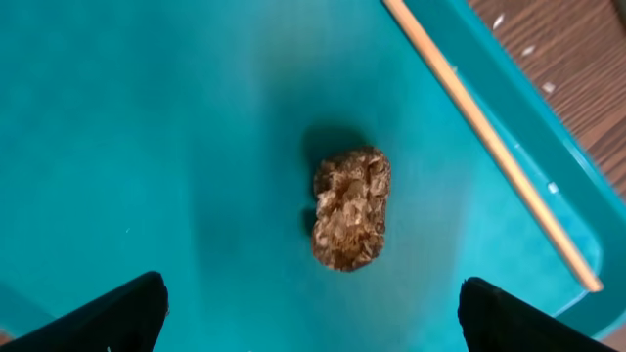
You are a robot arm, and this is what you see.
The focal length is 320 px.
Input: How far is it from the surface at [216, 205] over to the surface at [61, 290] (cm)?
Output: Around 12.3 centimetres.
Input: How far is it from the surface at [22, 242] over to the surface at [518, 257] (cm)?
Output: Around 30.0 centimetres.
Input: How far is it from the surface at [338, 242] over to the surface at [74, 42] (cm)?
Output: Around 16.7 centimetres.
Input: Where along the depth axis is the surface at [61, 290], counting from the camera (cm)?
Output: That's 20.2 centimetres.
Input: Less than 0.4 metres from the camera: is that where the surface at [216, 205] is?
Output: Yes
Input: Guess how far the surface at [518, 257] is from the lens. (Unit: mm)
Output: 186 millimetres from the camera.
